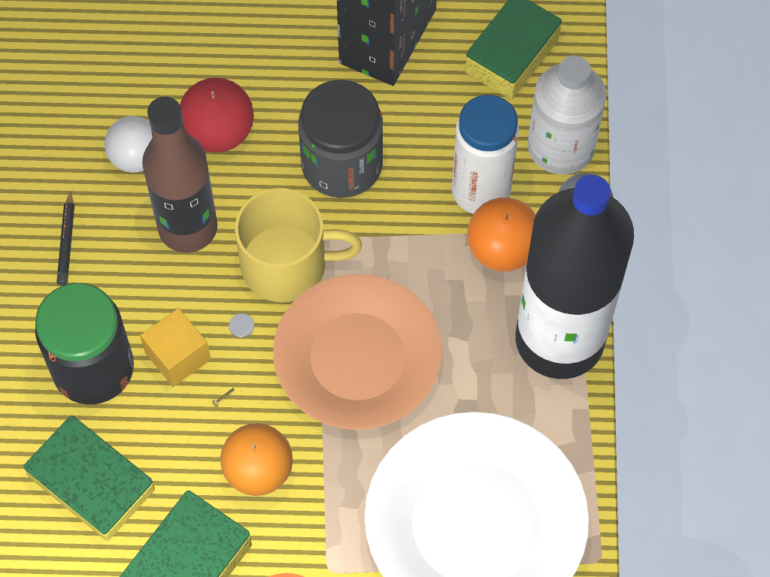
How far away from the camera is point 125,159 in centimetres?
190.8

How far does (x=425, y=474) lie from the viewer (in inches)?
71.20

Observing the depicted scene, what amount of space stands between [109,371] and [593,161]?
0.540 metres

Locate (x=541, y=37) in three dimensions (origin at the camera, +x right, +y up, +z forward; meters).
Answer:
(0.160, 0.258, 1.972)

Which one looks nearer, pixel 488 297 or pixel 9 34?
pixel 488 297

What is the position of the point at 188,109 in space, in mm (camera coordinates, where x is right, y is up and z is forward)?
(-196, 178, 1910)

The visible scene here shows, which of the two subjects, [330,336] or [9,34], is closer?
[330,336]

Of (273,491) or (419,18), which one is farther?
(419,18)

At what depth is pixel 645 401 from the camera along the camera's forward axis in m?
2.556

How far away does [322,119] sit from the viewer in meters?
1.855

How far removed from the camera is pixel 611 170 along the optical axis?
2.699 metres

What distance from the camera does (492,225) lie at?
185.2cm

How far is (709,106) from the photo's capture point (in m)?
2.743

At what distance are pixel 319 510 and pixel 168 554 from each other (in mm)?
151

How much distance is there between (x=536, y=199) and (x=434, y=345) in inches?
7.82

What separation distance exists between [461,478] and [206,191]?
1.195ft

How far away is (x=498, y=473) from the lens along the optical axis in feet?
5.945
